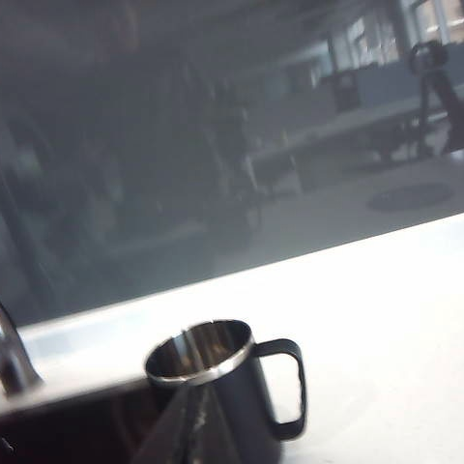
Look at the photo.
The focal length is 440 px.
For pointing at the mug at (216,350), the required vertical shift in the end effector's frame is down.
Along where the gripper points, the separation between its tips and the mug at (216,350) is 190 millimetres.
